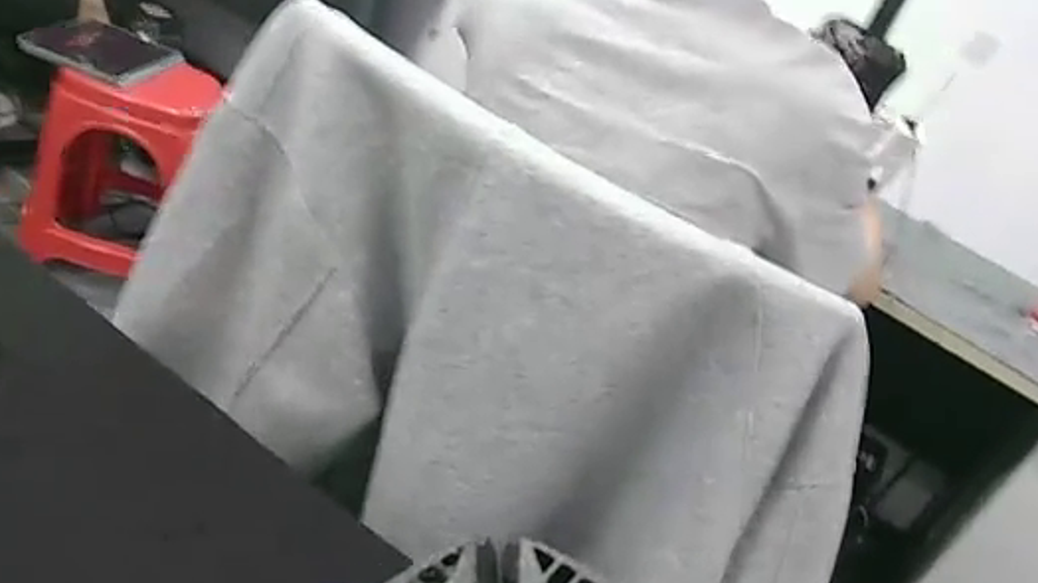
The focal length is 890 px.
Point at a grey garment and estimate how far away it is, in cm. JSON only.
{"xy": [596, 382], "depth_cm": 59.8}
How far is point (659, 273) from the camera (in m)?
0.56
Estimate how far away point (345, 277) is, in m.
0.65
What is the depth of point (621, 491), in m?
0.65
